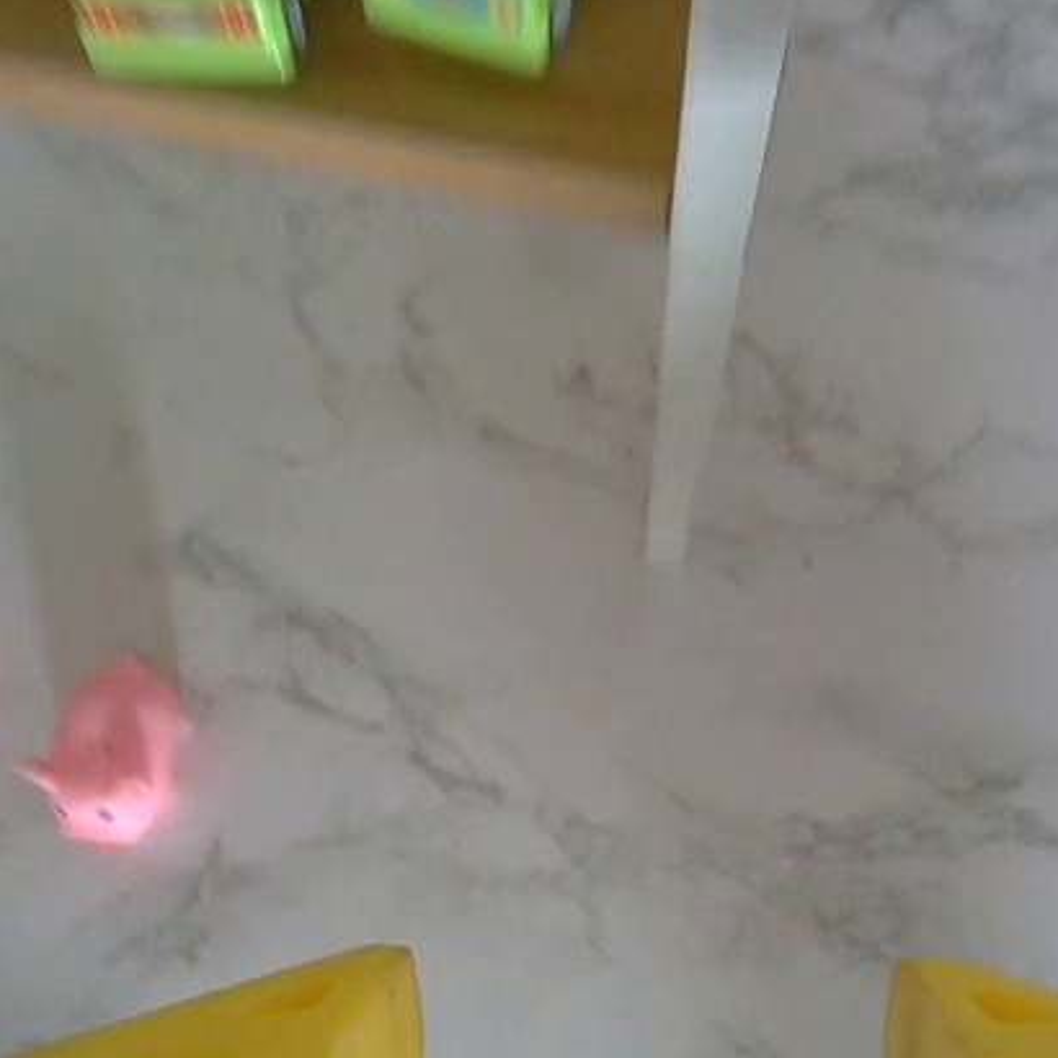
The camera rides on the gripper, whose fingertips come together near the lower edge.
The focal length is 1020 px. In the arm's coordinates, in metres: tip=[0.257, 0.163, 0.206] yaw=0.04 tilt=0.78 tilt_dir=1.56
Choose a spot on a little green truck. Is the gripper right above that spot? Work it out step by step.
Little green truck: pixel (140, 32)
Where the gripper would land: (630, 988)
Offset right in the image ≈ -0.075 m
Offset up in the image ≈ 0.130 m
Image right, in the arm's axes = (cos(yaw), sin(yaw)) = (cos(0.04), sin(0.04)) = (0.999, 0.040)
Image up, in the arm's axes = (-sin(yaw), cos(yaw)) = (-0.040, 0.999)
Move = offset right * image right + offset up * image up = -0.075 * (0.999, 0.040) + 0.130 * (-0.040, 0.999) = (-0.080, 0.127) m
New position = tip + move = (0.257, 0.163) + (-0.080, 0.127) = (0.177, 0.290) m
Distance to move = sqrt((-0.080)^2 + 0.127^2) = 0.150 m
Lined up (within 0.02 m)? 0.150 >= 0.02, so no
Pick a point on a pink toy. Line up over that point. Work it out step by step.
Pink toy: pixel (104, 775)
Where the gripper would land: (630, 988)
Offset right in the image ≈ -0.136 m
Offset up in the image ≈ 0.050 m
Image right, in the arm's axes = (cos(yaw), sin(yaw)) = (cos(0.04), sin(0.04)) = (0.999, 0.040)
Image up, in the arm's axes = (-sin(yaw), cos(yaw)) = (-0.040, 0.999)
Move = offset right * image right + offset up * image up = -0.136 * (0.999, 0.040) + 0.050 * (-0.040, 0.999) = (-0.138, 0.045) m
New position = tip + move = (0.257, 0.163) + (-0.138, 0.045) = (0.119, 0.208) m
Distance to move = sqrt((-0.138)^2 + 0.045^2) = 0.145 m
Lined up before moving (within 0.02 m)? 0.145 >= 0.02, so no
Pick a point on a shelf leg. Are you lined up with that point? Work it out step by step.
Shelf leg: pixel (741, 76)
Where the gripper would land: (630, 988)
Offset right in the image ≈ 0.009 m
Offset up in the image ≈ 0.107 m
Image right, in the arm's axes = (cos(yaw), sin(yaw)) = (cos(0.04), sin(0.04)) = (0.999, 0.040)
Image up, in the arm's axes = (-sin(yaw), cos(yaw)) = (-0.040, 0.999)
Move = offset right * image right + offset up * image up = 0.009 * (0.999, 0.040) + 0.107 * (-0.040, 0.999) = (0.005, 0.107) m
New position = tip + move = (0.257, 0.163) + (0.005, 0.107) = (0.262, 0.270) m
Distance to move = sqrt(0.005^2 + 0.107^2) = 0.107 m
Lined up (within 0.02 m)? 0.107 >= 0.02, so no
